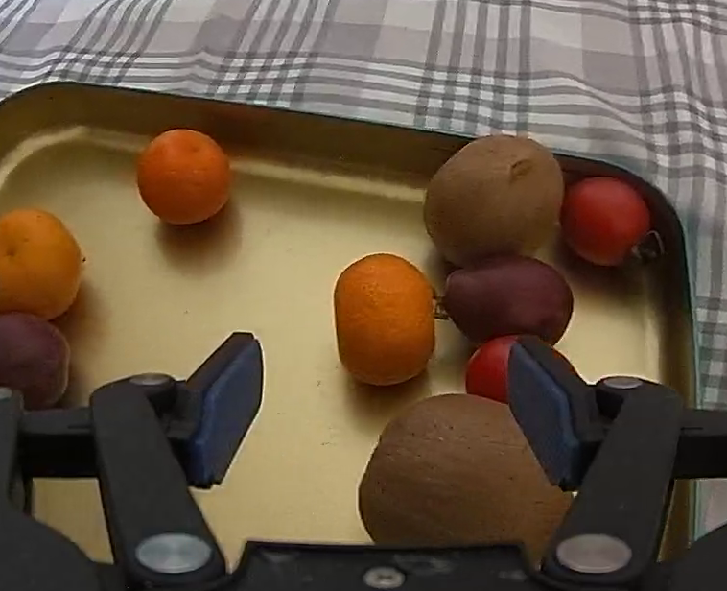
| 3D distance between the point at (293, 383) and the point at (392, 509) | 7.6 centimetres |
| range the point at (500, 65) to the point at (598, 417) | 24.8 centimetres |
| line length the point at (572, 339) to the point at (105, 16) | 29.7 centimetres |
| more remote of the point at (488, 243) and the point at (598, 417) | The point at (488, 243) |
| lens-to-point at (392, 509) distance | 19.6 centimetres |
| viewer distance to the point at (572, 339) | 25.9 centimetres |
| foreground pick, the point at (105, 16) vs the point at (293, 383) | The point at (293, 383) |
